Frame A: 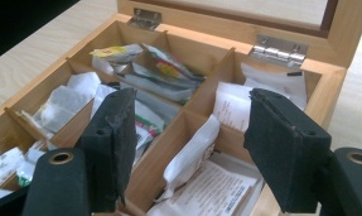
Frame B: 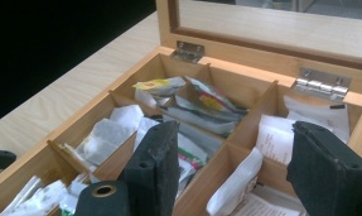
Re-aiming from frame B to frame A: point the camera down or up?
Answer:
Down.
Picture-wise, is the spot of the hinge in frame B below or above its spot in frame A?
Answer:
Below.
